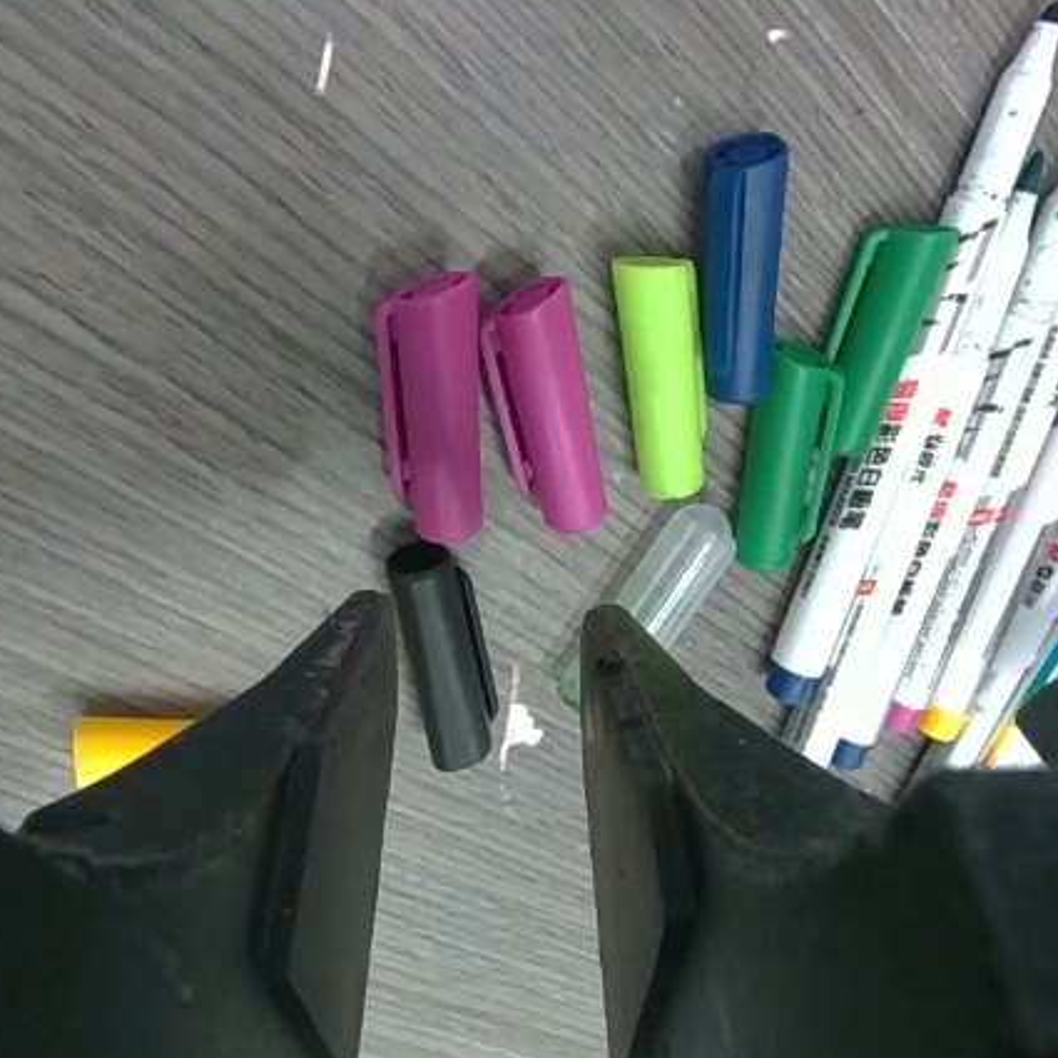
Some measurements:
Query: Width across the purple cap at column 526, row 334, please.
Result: About 14 millimeters
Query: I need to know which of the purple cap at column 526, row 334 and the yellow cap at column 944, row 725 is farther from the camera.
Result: The yellow cap
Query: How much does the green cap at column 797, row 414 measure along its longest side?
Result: About 41 millimeters
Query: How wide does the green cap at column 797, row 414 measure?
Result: About 14 millimeters
